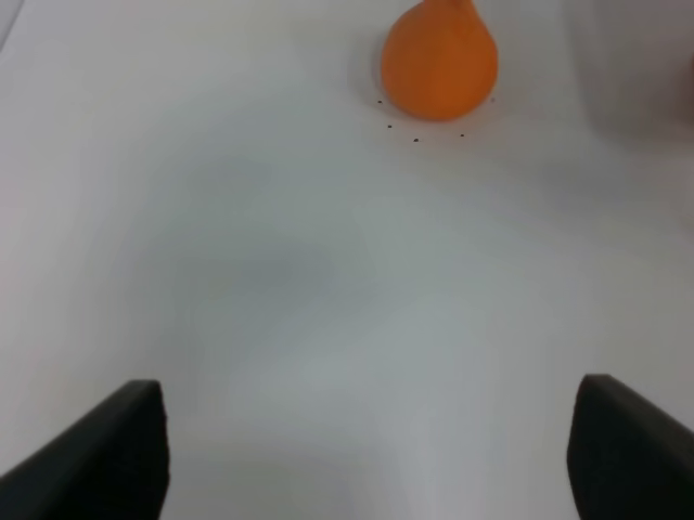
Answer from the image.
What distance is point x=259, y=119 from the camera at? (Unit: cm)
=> 49.0 cm
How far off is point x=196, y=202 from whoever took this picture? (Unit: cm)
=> 45.2 cm
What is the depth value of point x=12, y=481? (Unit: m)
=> 0.087 m
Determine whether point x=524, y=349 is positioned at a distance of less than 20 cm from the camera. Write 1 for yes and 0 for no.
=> 0
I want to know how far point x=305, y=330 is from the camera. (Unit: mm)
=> 399 mm
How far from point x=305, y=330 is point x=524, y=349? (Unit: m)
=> 0.131 m
